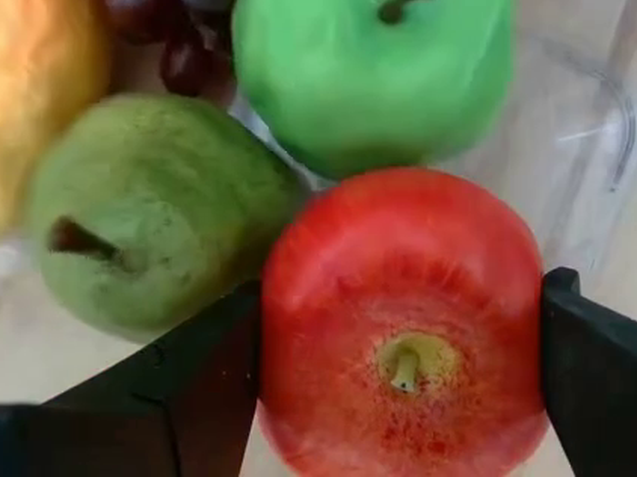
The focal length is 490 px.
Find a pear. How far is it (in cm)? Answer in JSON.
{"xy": [147, 213], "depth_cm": 10.5}
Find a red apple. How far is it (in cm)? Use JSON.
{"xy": [402, 328], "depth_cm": 9.2}
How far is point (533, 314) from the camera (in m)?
0.09
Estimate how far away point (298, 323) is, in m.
0.09
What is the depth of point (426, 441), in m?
0.10
